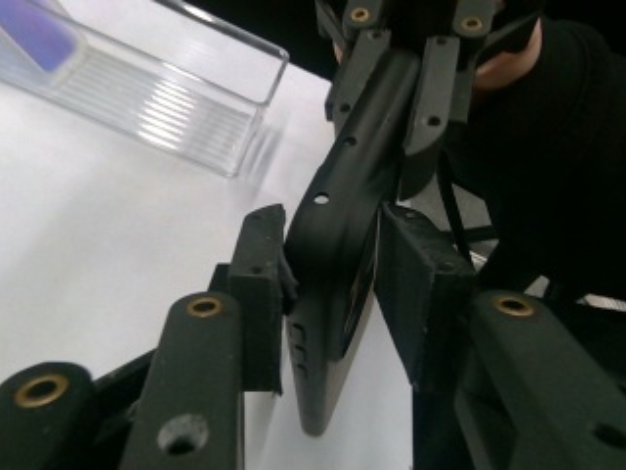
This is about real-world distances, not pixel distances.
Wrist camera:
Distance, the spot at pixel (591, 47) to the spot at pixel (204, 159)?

Roughly 263mm.

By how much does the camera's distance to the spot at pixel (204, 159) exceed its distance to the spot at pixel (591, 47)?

Roughly 106mm.

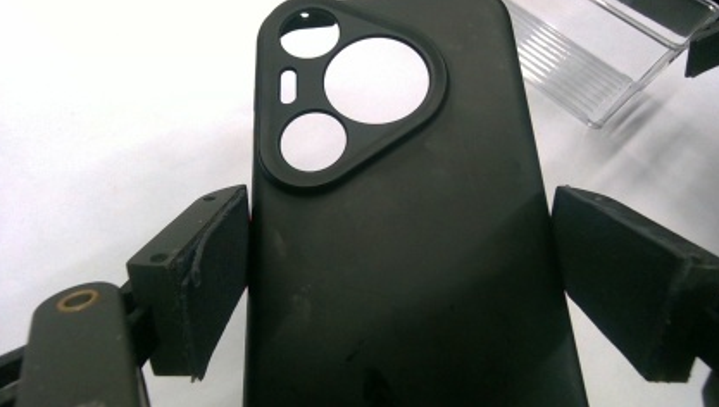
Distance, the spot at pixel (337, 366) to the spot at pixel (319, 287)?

Roughly 16mm.

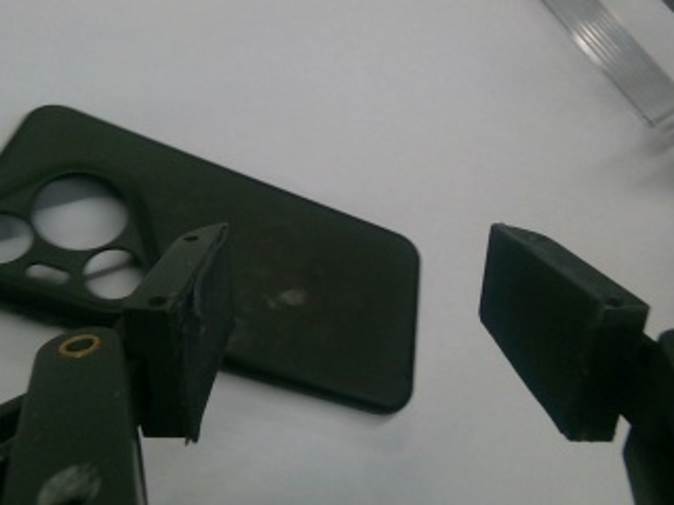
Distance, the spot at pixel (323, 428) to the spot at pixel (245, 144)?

Roughly 124mm.

